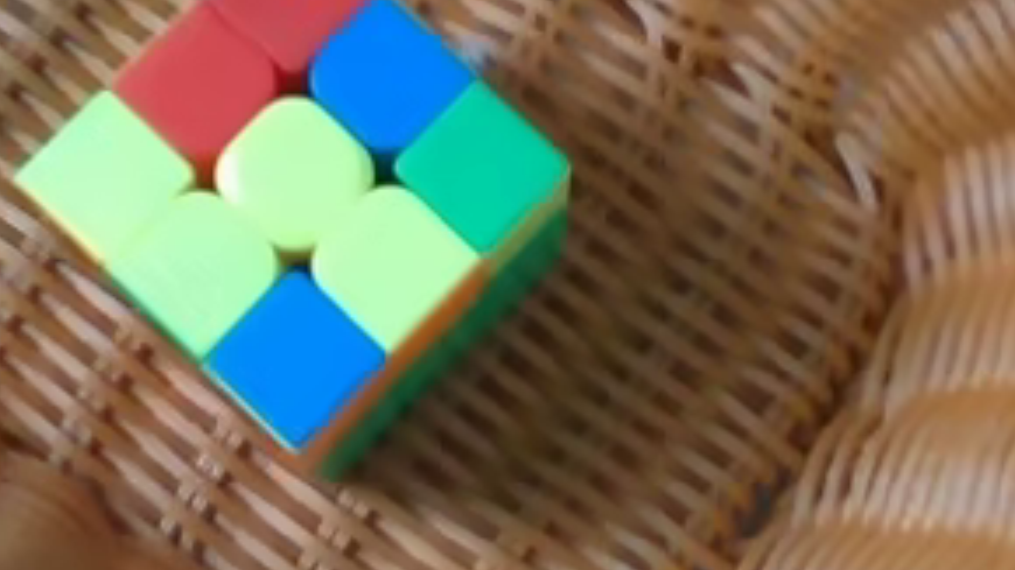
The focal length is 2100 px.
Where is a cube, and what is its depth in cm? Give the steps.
Pixel: (295, 173)
Opposite edges: (170, 331), (449, 52)
Size in the image = √((449 − 170)² + (331 − 52)²) = 395 px
Actual size ≈ 5.7 cm
Distance from the camera = focal length × actual size ÷ size in the image = 2100 × 5.7 ÷ 395 = 30.3 cm
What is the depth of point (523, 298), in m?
0.36
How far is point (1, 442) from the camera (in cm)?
35.3
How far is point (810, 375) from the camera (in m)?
0.36
